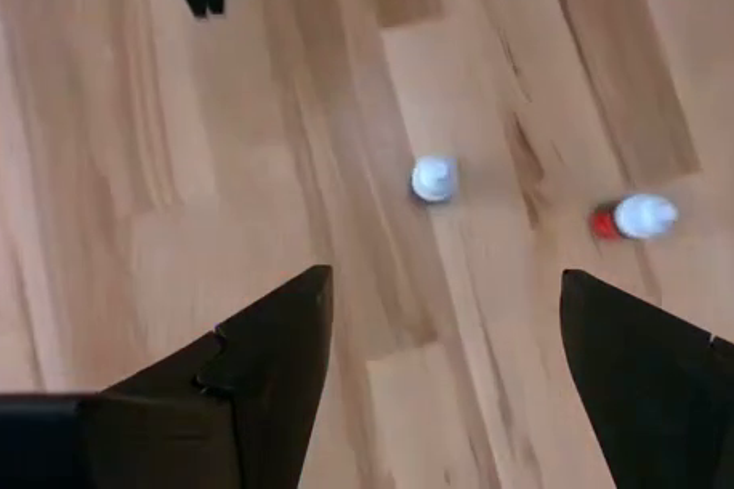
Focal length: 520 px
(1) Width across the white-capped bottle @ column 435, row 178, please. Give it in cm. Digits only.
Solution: 1.9
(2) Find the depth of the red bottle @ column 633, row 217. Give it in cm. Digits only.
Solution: 20.6
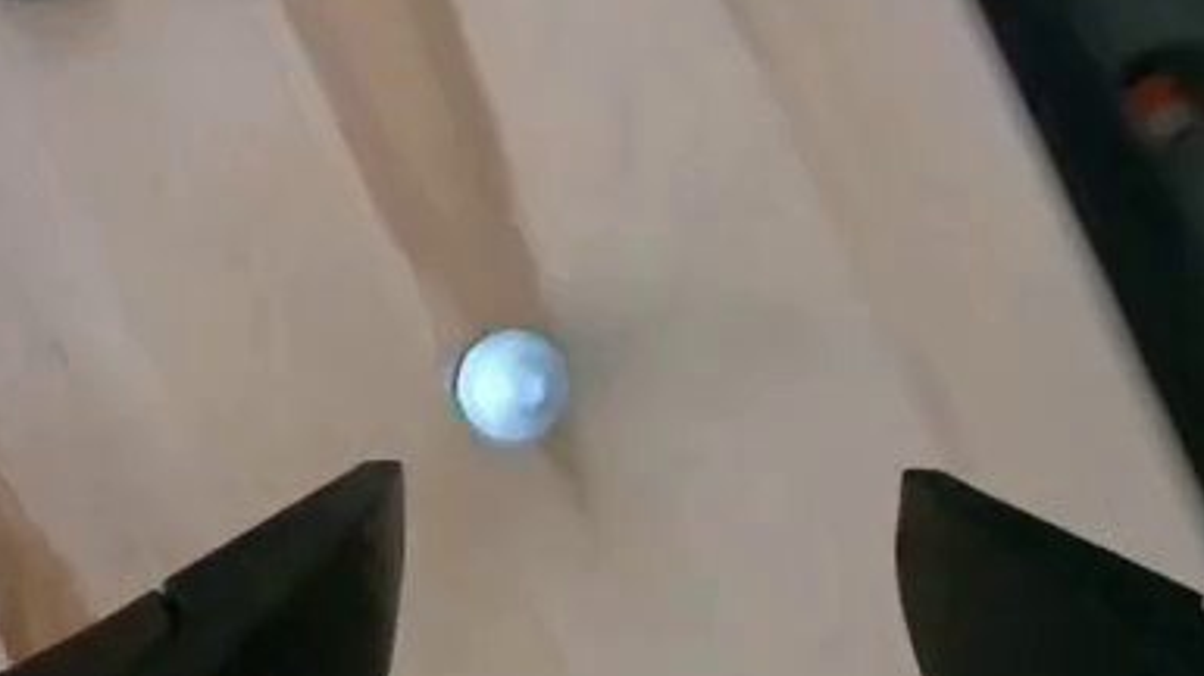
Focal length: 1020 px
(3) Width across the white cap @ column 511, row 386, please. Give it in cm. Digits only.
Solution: 1.9
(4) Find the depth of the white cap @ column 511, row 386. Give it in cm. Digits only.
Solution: 15.9
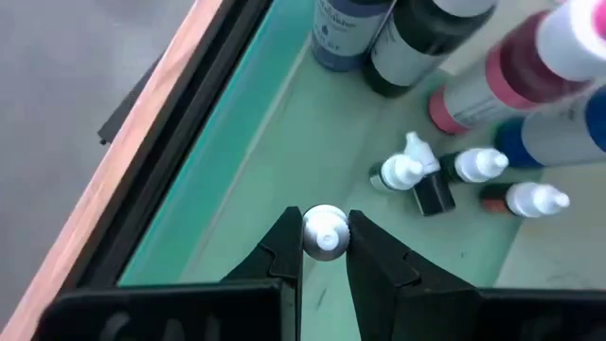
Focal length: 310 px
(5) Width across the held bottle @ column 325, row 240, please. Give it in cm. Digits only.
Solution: 1.3
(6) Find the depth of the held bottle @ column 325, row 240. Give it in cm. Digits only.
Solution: 8.7
